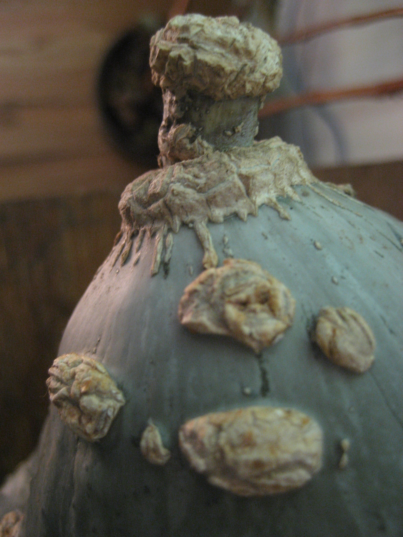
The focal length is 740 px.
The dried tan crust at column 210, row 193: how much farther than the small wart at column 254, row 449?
3.3 centimeters.
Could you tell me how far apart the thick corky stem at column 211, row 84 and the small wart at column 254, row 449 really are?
11.1 centimeters.
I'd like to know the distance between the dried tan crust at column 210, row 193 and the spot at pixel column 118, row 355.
5.6 centimeters.
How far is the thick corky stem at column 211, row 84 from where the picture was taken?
22.7 centimeters.
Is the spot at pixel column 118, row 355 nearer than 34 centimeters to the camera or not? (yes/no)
Yes.
